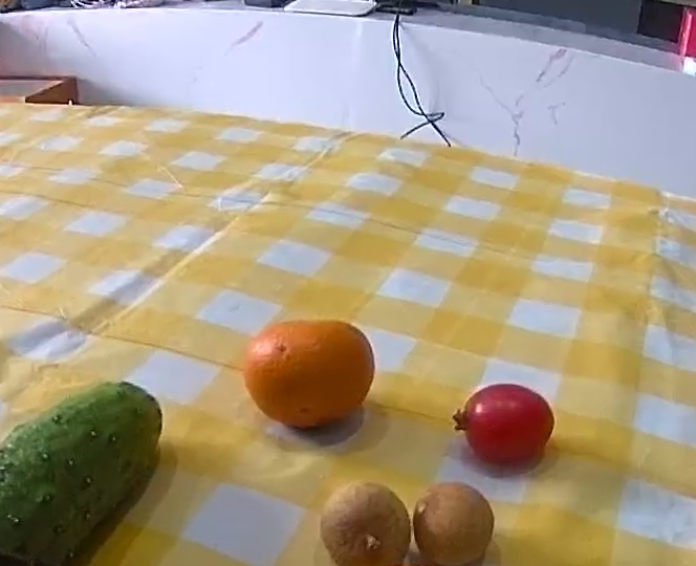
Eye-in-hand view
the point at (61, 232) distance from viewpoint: 42cm
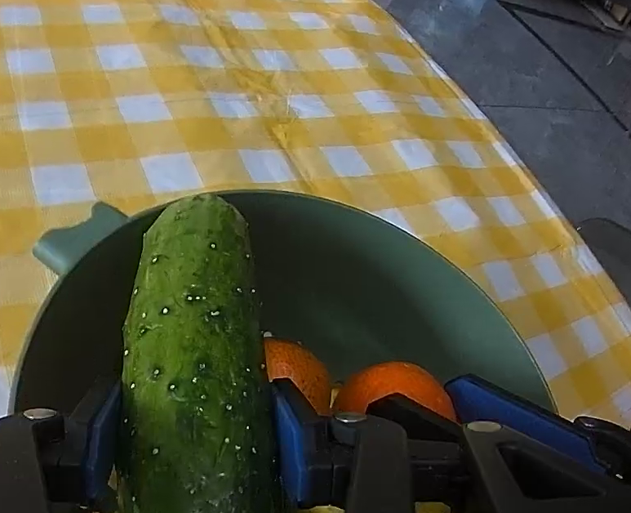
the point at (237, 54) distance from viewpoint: 44cm
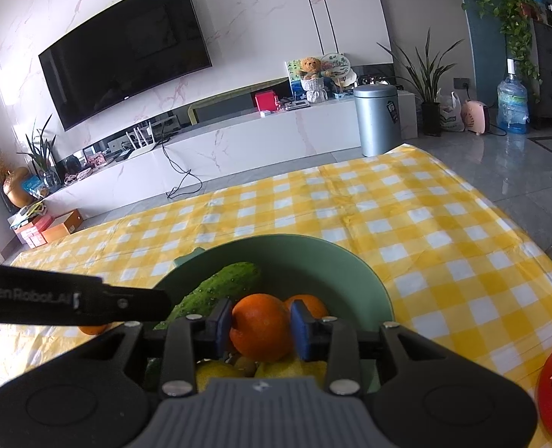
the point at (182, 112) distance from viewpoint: 178cm
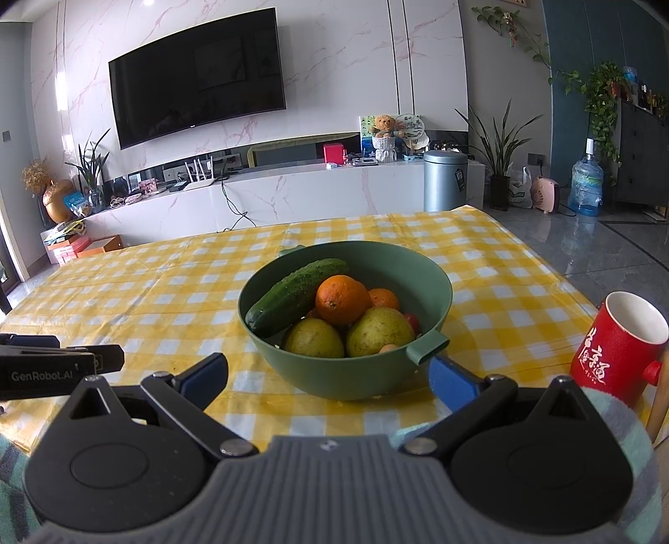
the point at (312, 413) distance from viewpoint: 26cm
